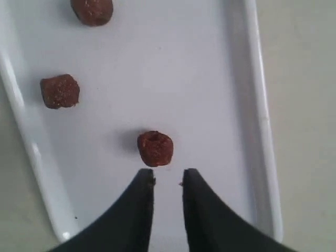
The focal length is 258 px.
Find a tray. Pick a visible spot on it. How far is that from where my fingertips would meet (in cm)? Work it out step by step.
Where the fingertips would meet: pixel (170, 188), depth ~ 12.0 cm
Tray: pixel (210, 79), depth ~ 17.8 cm
Ahead = object depth - fingertip depth = 17.8 - 12.0 = 5.8 cm
Right of the fingertips ~ 2.8 cm
Down from the fingertips ~ -5.9 cm
Total distance = sqrt(ahead**2 + right**2 + down**2) = sqrt(5.8**2 + 2.8**2 + (-5.9)**2) = 8.7 cm
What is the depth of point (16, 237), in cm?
26.3
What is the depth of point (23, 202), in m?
0.248
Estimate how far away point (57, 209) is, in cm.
23.9
